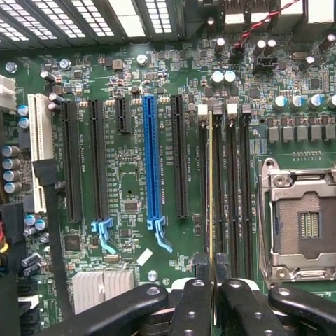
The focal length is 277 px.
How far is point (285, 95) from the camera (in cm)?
20.6
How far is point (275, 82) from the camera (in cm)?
20.6
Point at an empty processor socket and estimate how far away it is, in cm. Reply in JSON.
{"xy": [309, 224], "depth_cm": 20.7}
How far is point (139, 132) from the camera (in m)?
0.21
